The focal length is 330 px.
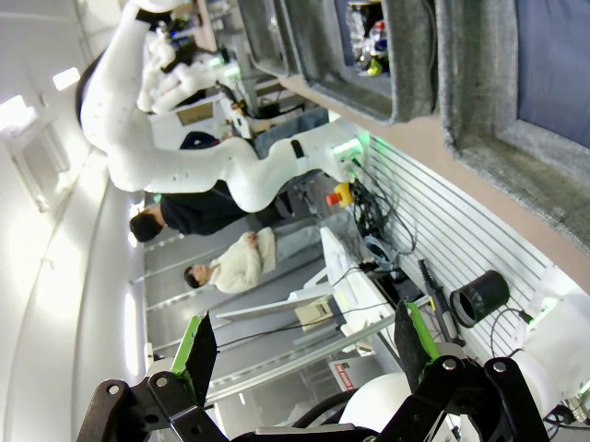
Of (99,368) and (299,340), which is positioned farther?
(299,340)

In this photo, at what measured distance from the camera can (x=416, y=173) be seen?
737mm

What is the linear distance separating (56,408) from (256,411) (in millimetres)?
1681

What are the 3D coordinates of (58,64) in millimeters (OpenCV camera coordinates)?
(-2758, -1932, 2900)

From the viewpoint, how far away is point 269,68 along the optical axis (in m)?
0.747

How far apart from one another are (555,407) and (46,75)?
4153 mm

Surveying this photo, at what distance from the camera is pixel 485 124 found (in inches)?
11.52

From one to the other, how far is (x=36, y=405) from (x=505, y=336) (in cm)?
210.6

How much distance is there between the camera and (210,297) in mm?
3650

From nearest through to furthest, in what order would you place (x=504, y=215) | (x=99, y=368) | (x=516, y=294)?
(x=504, y=215)
(x=516, y=294)
(x=99, y=368)

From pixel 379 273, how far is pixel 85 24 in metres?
4.872

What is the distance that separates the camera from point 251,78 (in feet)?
6.849

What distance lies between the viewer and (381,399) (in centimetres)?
35.0

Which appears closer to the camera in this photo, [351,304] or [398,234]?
[398,234]

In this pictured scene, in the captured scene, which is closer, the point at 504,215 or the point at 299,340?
the point at 504,215

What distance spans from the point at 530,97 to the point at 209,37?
7.093 ft

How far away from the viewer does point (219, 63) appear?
207.5cm

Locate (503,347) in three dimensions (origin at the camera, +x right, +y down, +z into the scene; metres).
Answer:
(0.461, 0.260, 0.604)

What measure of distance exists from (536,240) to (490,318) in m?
0.412

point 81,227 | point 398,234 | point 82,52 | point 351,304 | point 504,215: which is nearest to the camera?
point 504,215

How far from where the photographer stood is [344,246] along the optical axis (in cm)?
116.9

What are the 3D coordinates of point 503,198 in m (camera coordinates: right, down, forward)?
(0.243, -0.036, 0.335)

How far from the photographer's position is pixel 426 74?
34.3 centimetres
